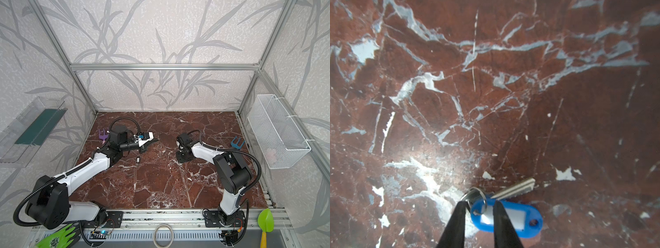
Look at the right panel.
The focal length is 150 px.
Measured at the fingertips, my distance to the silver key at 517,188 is 0.030 m.
